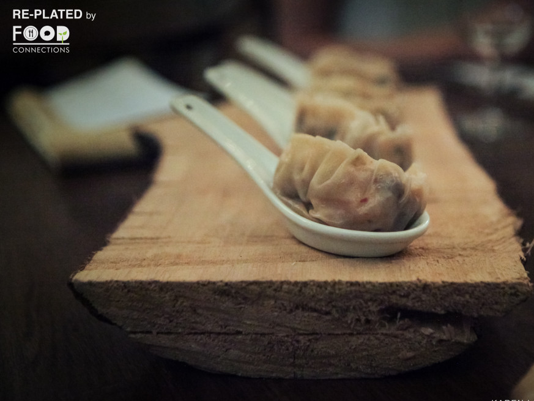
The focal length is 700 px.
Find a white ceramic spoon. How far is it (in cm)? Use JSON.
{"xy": [265, 177], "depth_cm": 32.6}
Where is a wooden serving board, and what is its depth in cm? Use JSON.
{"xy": [291, 288], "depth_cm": 27.1}
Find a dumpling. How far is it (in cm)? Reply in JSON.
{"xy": [347, 186], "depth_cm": 28.5}
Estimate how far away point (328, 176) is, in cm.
29.1
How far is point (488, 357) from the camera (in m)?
0.293
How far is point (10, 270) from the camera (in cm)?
35.5
